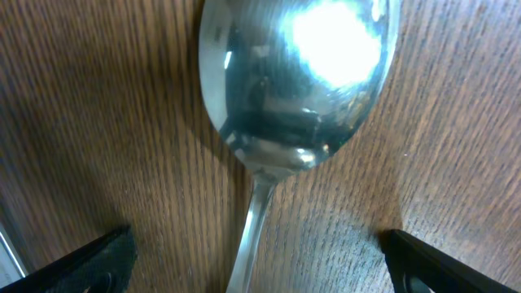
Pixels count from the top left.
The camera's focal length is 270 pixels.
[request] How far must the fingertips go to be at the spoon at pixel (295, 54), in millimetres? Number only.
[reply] 66
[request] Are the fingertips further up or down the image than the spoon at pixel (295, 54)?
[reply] down
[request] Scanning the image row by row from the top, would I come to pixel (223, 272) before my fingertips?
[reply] no
